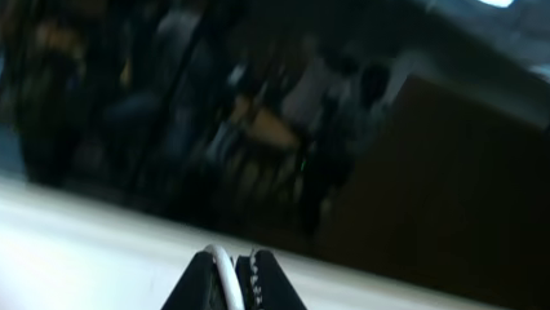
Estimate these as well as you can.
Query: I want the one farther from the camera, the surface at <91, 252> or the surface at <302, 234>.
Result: The surface at <302, 234>
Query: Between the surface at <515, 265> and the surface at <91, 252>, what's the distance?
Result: Approximately 87 cm
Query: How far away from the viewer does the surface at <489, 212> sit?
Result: Approximately 91 cm
